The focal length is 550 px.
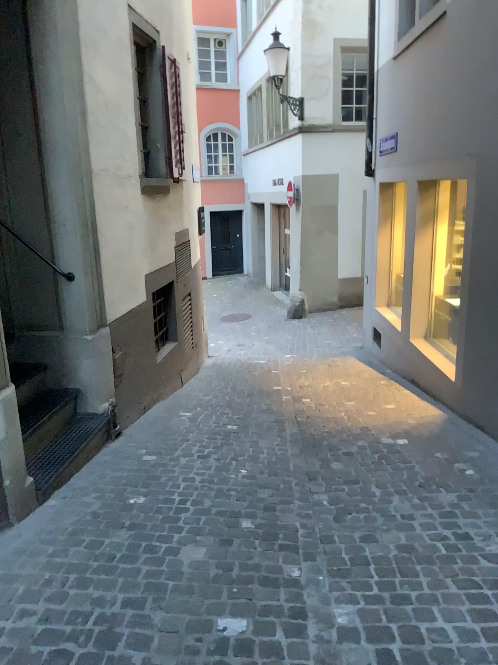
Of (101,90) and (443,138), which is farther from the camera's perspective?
(443,138)

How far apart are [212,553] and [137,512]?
58 cm

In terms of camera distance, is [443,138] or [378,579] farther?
[443,138]

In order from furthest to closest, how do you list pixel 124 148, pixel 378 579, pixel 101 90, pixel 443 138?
pixel 443 138 → pixel 124 148 → pixel 101 90 → pixel 378 579

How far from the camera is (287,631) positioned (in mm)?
2025

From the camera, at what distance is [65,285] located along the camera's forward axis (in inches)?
150

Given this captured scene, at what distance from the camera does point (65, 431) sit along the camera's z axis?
3.64m

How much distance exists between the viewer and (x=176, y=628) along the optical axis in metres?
2.01

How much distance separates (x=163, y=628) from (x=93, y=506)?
109cm

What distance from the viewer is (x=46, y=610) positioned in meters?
2.08

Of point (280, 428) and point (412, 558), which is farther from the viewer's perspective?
point (280, 428)

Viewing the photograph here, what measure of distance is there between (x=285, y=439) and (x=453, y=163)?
269cm

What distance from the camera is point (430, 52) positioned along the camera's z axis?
193 inches

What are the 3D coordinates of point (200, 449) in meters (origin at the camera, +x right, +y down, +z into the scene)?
(-0.35, 0.89, 3.97)

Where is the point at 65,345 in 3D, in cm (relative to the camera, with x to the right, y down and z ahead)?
(-129, 14, 388)

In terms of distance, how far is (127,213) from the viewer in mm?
4477

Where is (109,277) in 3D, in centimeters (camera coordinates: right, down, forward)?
(-104, -35, 411)

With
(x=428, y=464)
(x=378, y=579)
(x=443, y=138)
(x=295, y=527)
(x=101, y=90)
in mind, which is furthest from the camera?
(x=443, y=138)

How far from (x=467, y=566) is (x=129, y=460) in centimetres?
217

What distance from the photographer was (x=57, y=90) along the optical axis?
3514mm

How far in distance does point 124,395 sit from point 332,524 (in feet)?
7.90

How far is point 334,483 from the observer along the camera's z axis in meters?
3.39

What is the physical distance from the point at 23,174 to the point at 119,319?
1341mm
